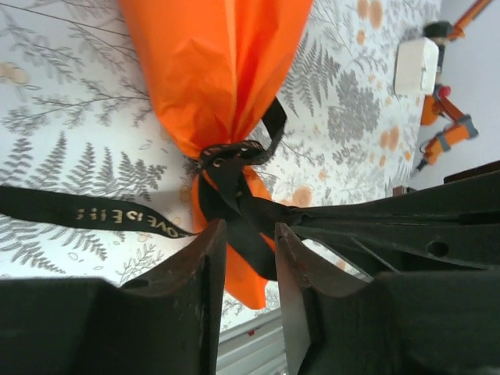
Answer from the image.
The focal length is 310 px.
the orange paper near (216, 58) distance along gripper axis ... 5.1 inches
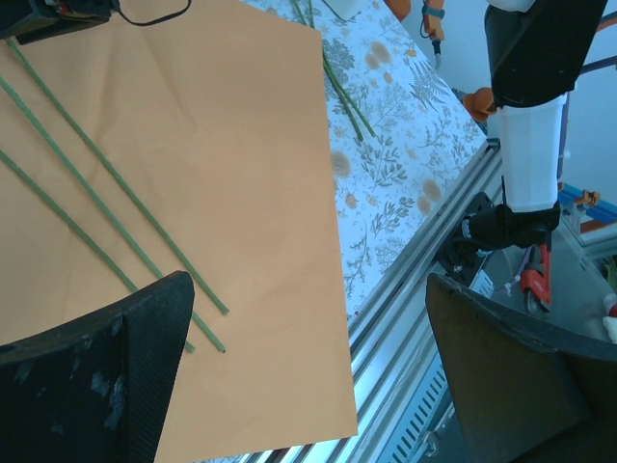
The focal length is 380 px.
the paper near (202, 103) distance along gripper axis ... 12.3 inches
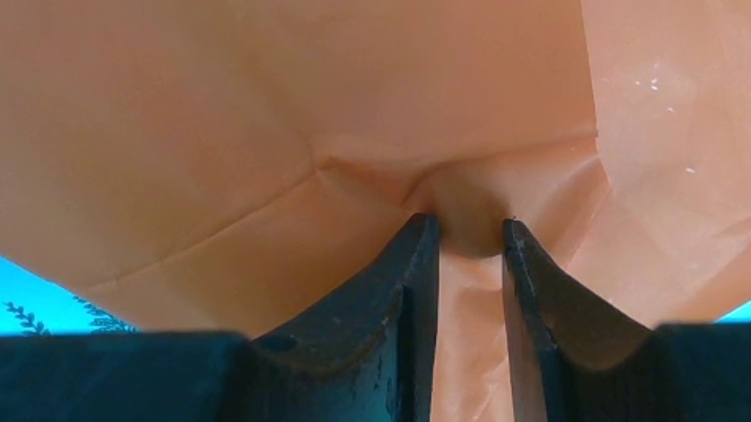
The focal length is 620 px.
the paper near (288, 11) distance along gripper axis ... 0.8 inches
